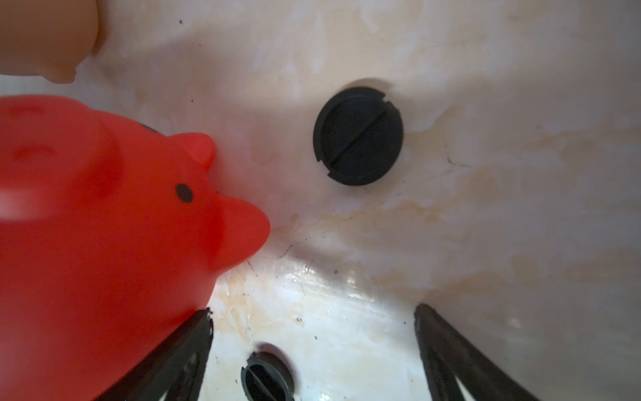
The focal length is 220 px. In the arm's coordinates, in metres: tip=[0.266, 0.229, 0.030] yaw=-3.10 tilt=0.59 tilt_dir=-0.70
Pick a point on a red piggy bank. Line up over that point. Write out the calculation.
Red piggy bank: pixel (123, 236)
Where the gripper would land: (332, 296)
Error right in the image ≈ -0.043 m
Error up in the image ≈ 0.040 m
Image right, in the arm's axes = (cos(yaw), sin(yaw)) = (cos(-3.10), sin(-3.10)) = (-0.999, -0.042)
Image up, in the arm's axes = (-sin(yaw), cos(yaw)) = (0.042, -0.999)
Move = error right × image right + error up × image up = -0.043 × (-0.999, -0.042) + 0.040 × (0.042, -0.999) = (0.045, -0.038) m
Goal = tip + move = (0.266, 0.229) + (0.045, -0.038) = (0.311, 0.191) m
Length of the move = √(0.045² + (-0.038)²) = 0.059 m
Lined up before moving (within 0.02 m)? 0.059 ≥ 0.02, so no
